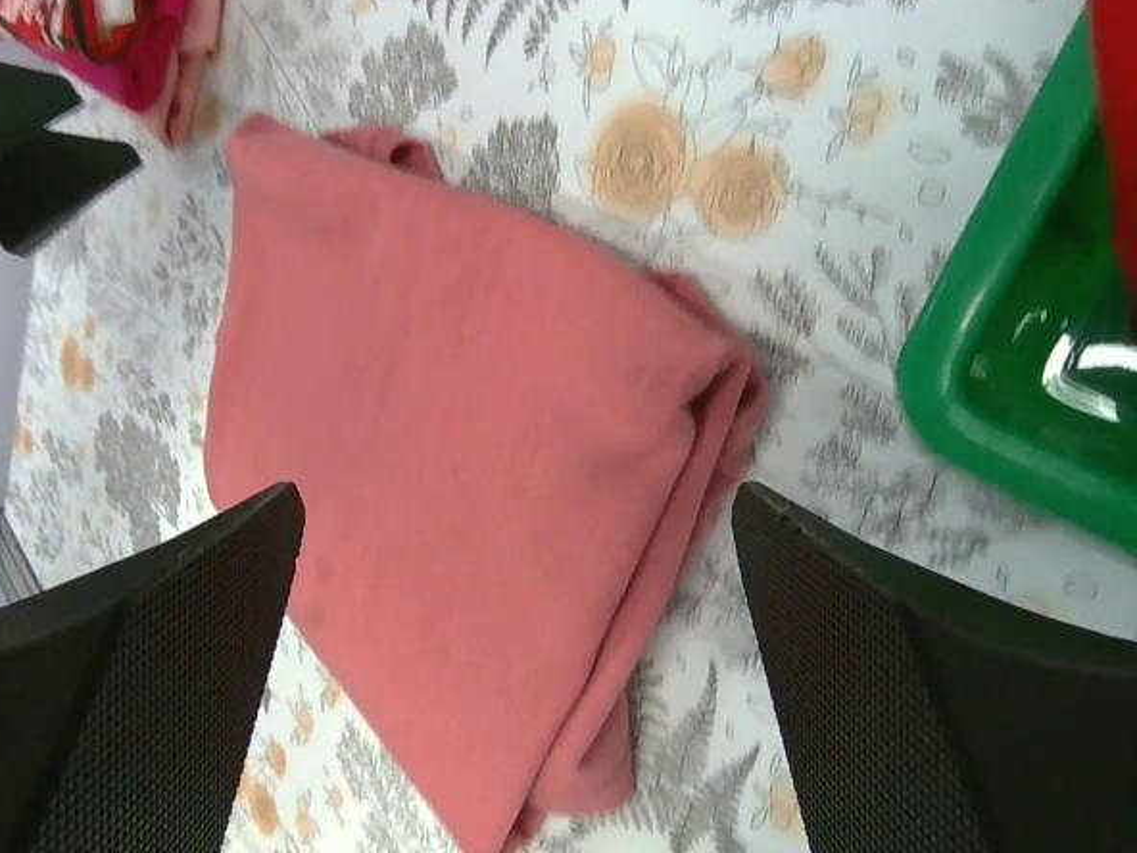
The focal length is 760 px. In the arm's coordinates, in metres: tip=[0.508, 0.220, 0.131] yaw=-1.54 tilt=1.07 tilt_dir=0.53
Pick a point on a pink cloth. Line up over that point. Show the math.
Pink cloth: pixel (511, 419)
Going straight down, the gripper lands at: (714, 471)
Error right in the picture ≈ -0.074 m
Error up in the picture ≈ 0.013 m
Picture right, in the arm's axes = (cos(yaw), sin(yaw)) = (cos(-1.54), sin(-1.54)) = (0.031, -1.000)
Picture up, in the arm's axes = (-sin(yaw), cos(yaw)) = (1.000, 0.031)
Move = error right × picture right + error up × picture up = -0.074 × (0.031, -1.000) + 0.013 × (1.000, 0.031) = (0.011, 0.074) m
Goal = tip + move = (0.508, 0.220) + (0.011, 0.074) = (0.519, 0.294) m
Length of the move = √(0.011² + 0.074²) = 0.075 m
Already lined up (within 0.02 m)? 0.075 ≥ 0.02, so no
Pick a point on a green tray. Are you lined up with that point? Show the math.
Green tray: pixel (1018, 354)
Going straight down, the gripper lands at: (714, 471)
Error right in the picture ≈ 0.069 m
Error up in the picture ≈ 0.031 m
Picture right, in the arm's axes = (cos(yaw), sin(yaw)) = (cos(-1.54), sin(-1.54)) = (0.031, -1.000)
Picture up, in the arm's axes = (-sin(yaw), cos(yaw)) = (1.000, 0.031)
Move = error right × picture right + error up × picture up = 0.069 × (0.031, -1.000) + 0.031 × (1.000, 0.031) = (0.033, -0.068) m
Goal = tip + move = (0.508, 0.220) + (0.033, -0.068) = (0.541, 0.152) m
Length of the move = √(0.033² + (-0.068)²) = 0.076 m
Lined up (within 0.02 m)? 0.076 ≥ 0.02, so no
